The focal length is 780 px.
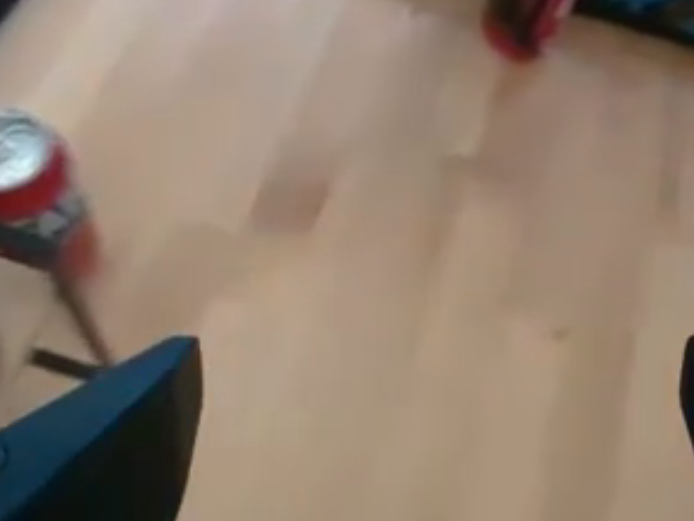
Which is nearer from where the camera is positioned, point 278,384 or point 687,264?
point 278,384

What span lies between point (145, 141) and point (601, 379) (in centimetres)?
36.0

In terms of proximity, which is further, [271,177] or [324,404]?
[271,177]

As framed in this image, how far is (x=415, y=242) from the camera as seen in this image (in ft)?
1.809

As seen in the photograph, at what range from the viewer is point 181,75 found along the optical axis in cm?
59.9

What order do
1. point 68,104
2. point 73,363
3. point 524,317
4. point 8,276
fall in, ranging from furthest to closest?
point 68,104 > point 524,317 > point 73,363 > point 8,276

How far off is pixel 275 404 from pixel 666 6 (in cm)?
46.4

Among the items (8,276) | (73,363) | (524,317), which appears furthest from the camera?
(524,317)

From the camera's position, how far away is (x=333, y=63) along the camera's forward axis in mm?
621

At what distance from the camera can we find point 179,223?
0.540 m

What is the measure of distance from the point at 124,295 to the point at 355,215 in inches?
6.56

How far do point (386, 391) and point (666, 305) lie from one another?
213 millimetres

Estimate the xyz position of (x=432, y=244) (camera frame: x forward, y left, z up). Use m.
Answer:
(0.552, -0.060, 0.011)

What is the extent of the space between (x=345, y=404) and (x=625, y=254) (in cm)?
23.6

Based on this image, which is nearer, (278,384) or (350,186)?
(278,384)

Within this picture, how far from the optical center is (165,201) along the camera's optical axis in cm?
54.7

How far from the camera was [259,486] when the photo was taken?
0.465 meters

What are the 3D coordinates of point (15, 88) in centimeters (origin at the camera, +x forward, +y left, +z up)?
(57.8, 24.6, 12.8)

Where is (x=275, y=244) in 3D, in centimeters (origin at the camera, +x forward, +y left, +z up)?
(54.0, 4.9, 1.1)

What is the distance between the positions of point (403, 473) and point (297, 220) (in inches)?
7.36

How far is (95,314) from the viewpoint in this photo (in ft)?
1.652

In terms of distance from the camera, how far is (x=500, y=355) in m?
0.518

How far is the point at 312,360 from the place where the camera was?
50.4 cm
